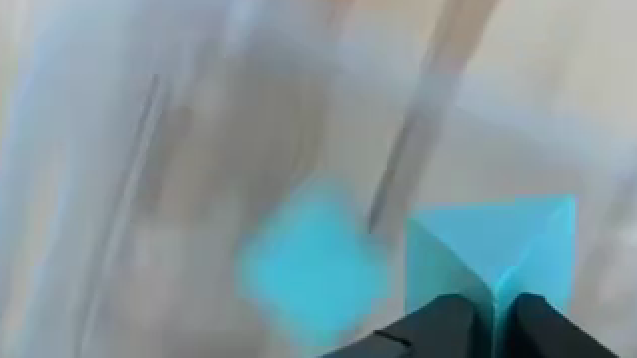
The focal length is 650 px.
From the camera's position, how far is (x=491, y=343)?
9.8 cm

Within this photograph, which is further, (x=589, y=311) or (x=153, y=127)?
(x=589, y=311)

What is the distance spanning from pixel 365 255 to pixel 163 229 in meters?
0.064

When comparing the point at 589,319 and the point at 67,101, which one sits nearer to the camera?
the point at 67,101

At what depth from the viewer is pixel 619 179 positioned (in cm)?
21.9

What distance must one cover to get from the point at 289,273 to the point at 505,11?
11.0 cm

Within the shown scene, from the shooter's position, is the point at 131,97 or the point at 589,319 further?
the point at 589,319

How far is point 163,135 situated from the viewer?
0.202 meters

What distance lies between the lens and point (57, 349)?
211mm

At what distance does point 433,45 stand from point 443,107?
2.0 cm

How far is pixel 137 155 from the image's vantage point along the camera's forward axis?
0.203m

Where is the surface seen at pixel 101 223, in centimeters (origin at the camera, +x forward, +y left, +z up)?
(20.6, 6.4, -1.4)

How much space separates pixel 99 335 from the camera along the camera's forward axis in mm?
212

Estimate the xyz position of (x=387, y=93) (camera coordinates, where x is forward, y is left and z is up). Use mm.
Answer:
(206, -22, 27)

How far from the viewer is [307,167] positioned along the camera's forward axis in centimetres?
20.8

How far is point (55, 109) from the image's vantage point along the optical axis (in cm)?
19.9

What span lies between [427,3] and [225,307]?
116 mm
